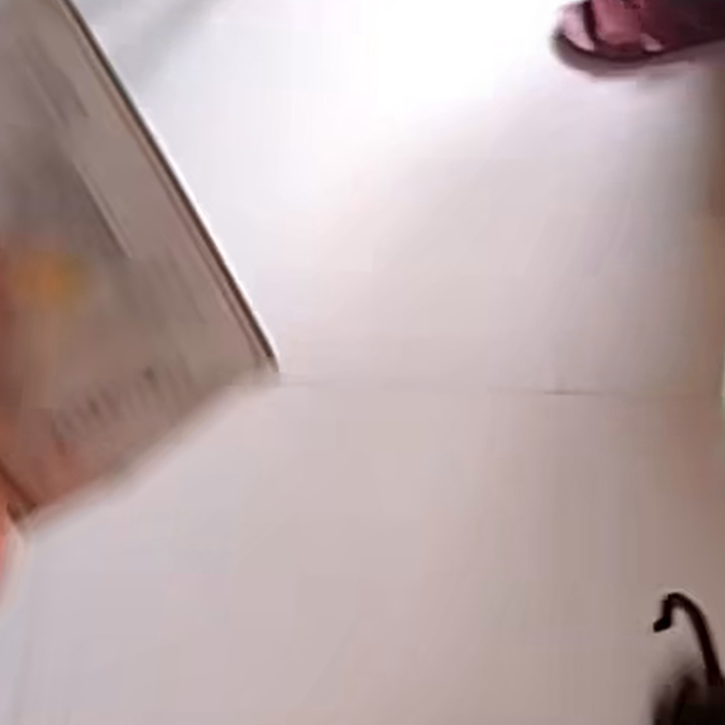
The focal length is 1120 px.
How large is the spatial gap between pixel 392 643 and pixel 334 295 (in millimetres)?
444

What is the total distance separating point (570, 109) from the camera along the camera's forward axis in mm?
1439

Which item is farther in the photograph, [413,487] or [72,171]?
[413,487]

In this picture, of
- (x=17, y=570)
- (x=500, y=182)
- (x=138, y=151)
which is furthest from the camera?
(x=500, y=182)

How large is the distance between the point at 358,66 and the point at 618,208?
15.93 inches

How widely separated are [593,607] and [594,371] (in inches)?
11.36

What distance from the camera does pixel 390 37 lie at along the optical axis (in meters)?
1.505

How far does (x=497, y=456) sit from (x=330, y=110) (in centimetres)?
51.0

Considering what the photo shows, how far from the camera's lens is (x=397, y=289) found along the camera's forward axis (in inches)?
58.92

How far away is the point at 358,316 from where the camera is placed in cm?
149.9

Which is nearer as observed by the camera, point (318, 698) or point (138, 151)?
point (138, 151)

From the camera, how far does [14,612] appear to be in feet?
4.376

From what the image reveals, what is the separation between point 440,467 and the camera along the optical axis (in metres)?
1.477

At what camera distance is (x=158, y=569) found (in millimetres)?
1420

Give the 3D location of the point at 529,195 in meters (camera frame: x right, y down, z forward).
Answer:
(0.222, -0.221, 1.456)

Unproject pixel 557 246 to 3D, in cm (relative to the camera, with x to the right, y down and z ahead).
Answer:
(25.6, -15.2, 144.4)

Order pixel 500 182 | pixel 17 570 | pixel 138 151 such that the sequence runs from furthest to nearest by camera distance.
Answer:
1. pixel 500 182
2. pixel 17 570
3. pixel 138 151

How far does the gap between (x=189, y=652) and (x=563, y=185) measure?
2.411 ft

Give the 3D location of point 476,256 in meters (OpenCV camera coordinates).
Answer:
(0.152, -0.142, 1.478)

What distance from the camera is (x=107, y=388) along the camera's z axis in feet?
1.294

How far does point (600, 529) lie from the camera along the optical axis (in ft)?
4.692

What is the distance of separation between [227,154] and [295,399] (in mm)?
335

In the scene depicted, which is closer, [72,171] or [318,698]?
[72,171]
